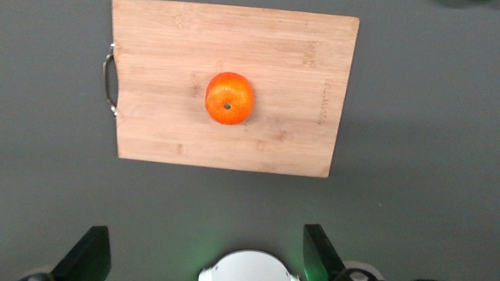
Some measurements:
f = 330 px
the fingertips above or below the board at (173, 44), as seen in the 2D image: Below.
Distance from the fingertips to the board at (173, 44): 34.4 centimetres.
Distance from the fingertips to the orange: 27.5 centimetres.
